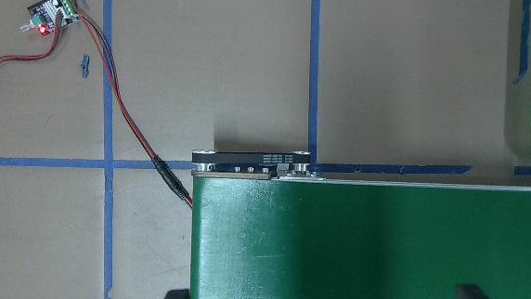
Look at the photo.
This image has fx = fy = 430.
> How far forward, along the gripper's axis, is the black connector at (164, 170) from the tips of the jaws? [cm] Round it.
34cm
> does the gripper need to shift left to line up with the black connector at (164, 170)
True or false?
true
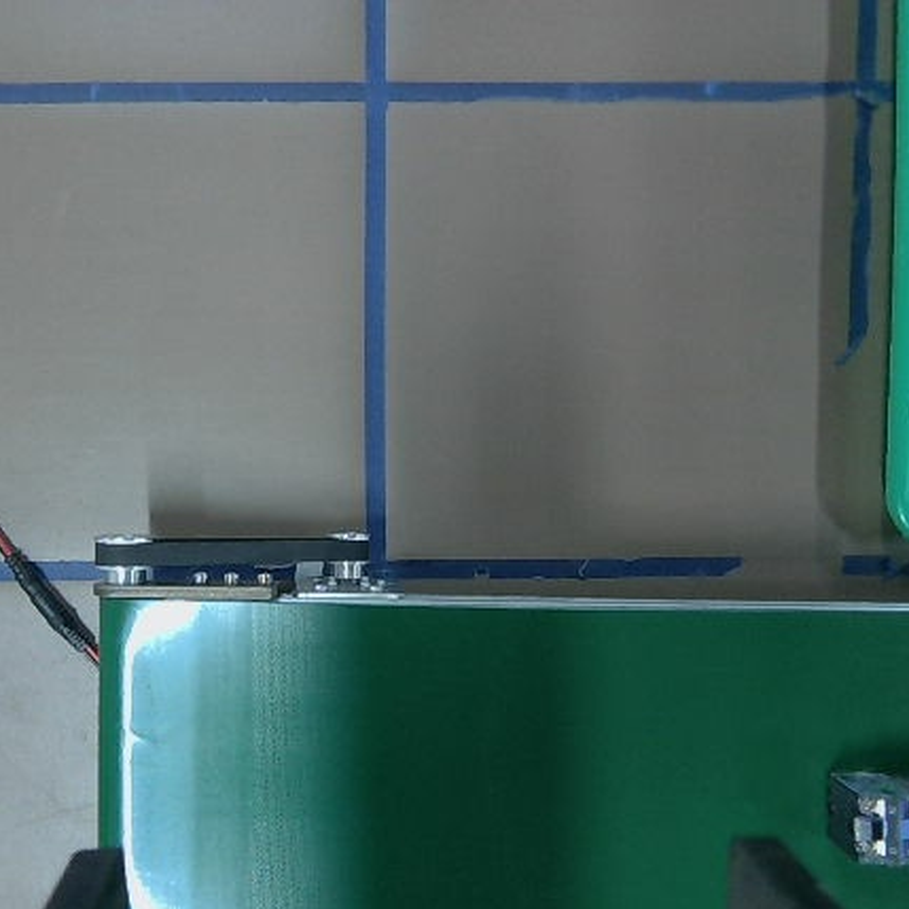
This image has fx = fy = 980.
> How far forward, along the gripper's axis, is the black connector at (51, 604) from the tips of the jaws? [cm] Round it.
33cm
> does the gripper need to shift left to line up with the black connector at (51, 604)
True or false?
true
